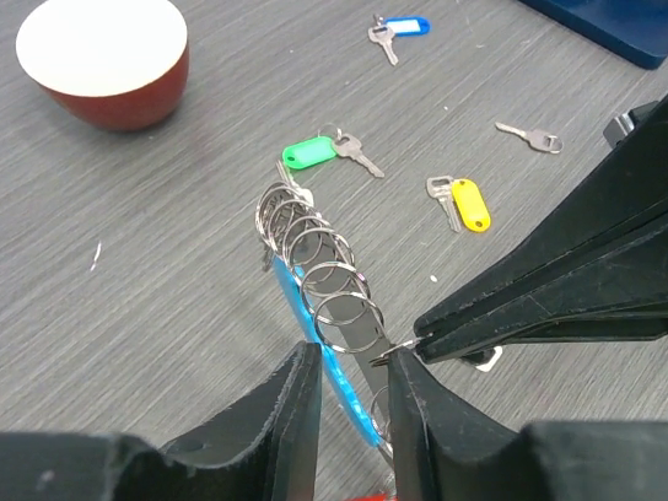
Prompt: Which edge of the image, right or left, is the plain key near (544, 141) closer to than the gripper is?
Response: Right

Prompt: Sweeping your eyes across the image from left to right, which do you reach first, the plain key near (544, 141) or the blue tag near (403, 25)?
Response: The blue tag

Prompt: Imagine showing someone this image flipped left-to-right; which object would they see farther left, the yellow-tagged key near (468, 199) or the green-tagged key near (316, 150)?
Response: The yellow-tagged key

Prompt: With pixel x growing to the right, is the x of the green-tagged key near (316, 150) minus the x of the yellow-tagged key near (468, 199) negative or positive?
Response: Negative

Prompt: If a vertical line through the gripper splits the frame and I delete the piece lacking the blue tag near (403, 25), is it the left or right piece that gets deleted?
Response: Left

